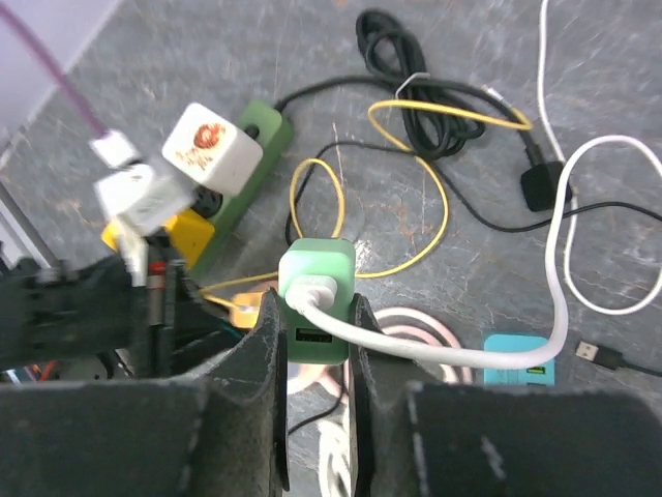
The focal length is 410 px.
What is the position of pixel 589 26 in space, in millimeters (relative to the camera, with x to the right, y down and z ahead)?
(225, -193, 347)

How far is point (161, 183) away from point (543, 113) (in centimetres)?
31.6

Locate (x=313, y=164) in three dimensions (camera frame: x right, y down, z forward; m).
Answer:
(-0.015, -0.085, 0.405)

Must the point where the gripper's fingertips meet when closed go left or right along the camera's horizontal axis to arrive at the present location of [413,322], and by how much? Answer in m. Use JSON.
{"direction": "right", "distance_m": 0.076}

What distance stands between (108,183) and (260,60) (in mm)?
265

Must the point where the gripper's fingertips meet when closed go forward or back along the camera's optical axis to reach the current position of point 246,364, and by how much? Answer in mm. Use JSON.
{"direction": "back", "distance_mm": 64}

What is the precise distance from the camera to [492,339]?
0.328m

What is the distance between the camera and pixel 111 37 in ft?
1.678

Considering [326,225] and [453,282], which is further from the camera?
[326,225]

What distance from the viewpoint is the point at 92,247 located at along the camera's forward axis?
473mm

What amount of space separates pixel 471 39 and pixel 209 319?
343 mm

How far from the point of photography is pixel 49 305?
0.243 meters

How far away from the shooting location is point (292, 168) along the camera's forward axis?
0.411m

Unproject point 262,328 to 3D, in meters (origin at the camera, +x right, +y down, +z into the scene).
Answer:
(-0.018, 0.021, 0.109)

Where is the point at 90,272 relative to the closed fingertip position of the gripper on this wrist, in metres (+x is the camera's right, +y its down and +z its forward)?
(-0.158, -0.005, 0.120)

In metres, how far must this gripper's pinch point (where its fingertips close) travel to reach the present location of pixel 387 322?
0.225

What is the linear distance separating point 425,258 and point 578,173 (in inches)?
5.67

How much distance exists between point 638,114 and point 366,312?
0.342 metres

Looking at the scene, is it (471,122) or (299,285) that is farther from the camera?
(471,122)

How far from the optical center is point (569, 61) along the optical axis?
0.348 meters

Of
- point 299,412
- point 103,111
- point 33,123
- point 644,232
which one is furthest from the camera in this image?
point 33,123

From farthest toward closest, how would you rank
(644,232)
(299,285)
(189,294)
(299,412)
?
1. (644,232)
2. (189,294)
3. (299,285)
4. (299,412)

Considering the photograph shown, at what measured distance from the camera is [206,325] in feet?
1.044

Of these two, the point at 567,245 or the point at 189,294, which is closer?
the point at 189,294

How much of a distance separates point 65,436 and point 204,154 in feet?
1.084

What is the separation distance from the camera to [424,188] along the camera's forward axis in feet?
1.213

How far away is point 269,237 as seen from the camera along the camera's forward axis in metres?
0.408
